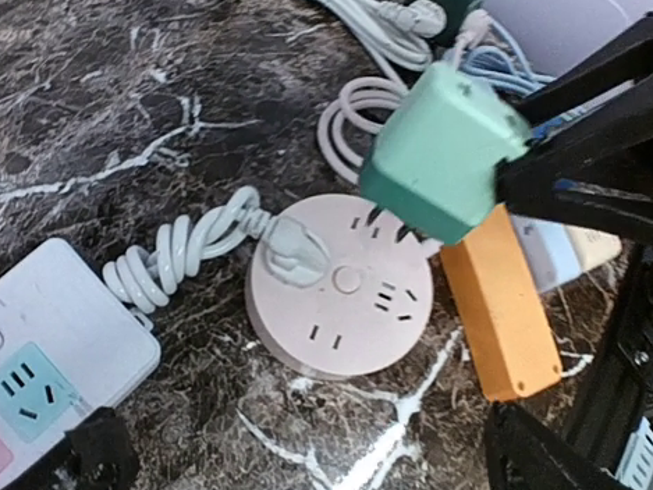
Query: Measuring x from the photo's centre, increasing to the left, is the green plug at (437, 151)'s horizontal error positive or negative?
Result: Negative
Query: Which half of the picture (right or left) would you mask so that the green plug at (437, 151) stays visible?
Result: Left
